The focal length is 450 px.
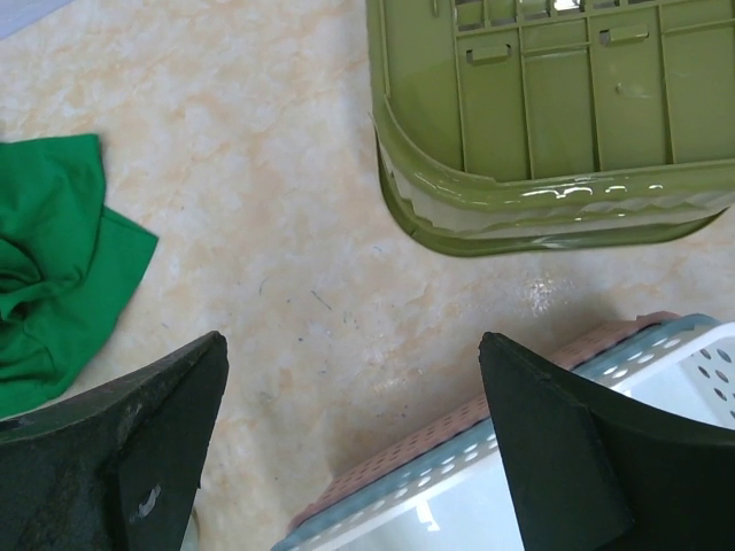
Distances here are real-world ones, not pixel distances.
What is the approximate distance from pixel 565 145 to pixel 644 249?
7.02 inches

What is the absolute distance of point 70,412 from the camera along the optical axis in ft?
0.265

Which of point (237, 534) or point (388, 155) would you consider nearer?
point (388, 155)

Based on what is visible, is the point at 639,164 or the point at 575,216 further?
the point at 575,216

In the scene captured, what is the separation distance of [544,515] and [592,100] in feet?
0.654

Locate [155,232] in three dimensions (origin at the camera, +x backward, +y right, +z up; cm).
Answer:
(-42.2, -20.0, 4.4)

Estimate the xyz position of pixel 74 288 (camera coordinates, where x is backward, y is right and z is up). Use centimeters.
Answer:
(-42.7, -28.1, -0.9)

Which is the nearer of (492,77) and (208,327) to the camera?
(492,77)

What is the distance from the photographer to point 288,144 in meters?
0.402

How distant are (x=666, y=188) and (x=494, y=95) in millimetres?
94

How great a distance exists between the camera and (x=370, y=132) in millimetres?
389

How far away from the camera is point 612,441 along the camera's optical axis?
0.240 ft

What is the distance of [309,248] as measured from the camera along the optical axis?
396 mm

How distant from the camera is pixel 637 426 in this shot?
72 millimetres

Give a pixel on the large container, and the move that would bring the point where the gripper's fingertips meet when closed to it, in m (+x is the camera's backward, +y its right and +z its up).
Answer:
(551, 127), offset (-0.074, 0.096, 0.096)

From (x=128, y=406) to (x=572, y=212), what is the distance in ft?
0.744

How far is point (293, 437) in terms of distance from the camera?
0.394m

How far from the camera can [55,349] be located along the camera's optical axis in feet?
1.393
